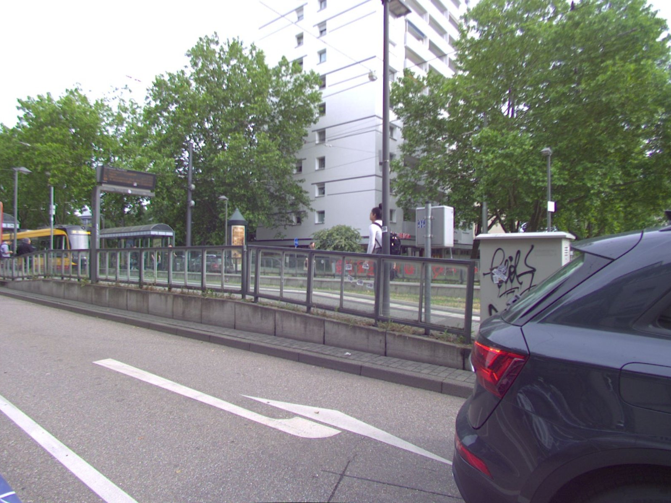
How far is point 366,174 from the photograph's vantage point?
40200 millimetres

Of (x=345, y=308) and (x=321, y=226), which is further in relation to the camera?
(x=321, y=226)

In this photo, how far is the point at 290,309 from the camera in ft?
21.4

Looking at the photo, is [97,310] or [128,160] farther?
[128,160]

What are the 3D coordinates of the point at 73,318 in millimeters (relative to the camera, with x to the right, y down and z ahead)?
(-6241, 1559, 9520)

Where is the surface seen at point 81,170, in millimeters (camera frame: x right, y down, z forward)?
(-23812, -7368, 37629)

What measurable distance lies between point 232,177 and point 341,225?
12307mm

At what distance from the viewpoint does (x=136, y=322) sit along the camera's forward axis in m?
8.27

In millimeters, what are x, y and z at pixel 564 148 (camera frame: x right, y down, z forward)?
(13843, -6097, 26484)

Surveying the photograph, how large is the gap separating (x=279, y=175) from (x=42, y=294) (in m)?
26.6

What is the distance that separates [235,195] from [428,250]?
1290 inches

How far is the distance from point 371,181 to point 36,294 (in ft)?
101

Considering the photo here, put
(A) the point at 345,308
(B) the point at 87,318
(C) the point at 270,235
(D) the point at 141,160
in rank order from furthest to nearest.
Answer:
1. (C) the point at 270,235
2. (D) the point at 141,160
3. (B) the point at 87,318
4. (A) the point at 345,308

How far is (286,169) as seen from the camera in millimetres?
37187

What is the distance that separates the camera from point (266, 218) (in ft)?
134

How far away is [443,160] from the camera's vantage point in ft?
111

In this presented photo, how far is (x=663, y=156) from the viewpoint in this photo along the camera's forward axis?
2870 cm

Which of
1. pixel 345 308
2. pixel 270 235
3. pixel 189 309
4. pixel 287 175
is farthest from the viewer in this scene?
pixel 270 235

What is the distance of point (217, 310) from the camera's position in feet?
24.1

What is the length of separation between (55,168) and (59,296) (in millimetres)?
31304

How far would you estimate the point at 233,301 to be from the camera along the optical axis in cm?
723

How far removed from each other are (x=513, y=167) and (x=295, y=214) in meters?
21.6
